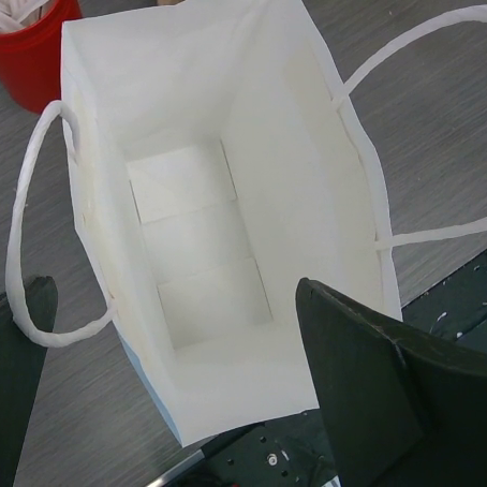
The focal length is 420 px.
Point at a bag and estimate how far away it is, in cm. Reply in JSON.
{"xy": [227, 176], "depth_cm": 46.7}
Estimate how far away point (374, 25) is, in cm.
49.8
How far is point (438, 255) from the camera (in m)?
0.47
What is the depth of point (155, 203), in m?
0.46
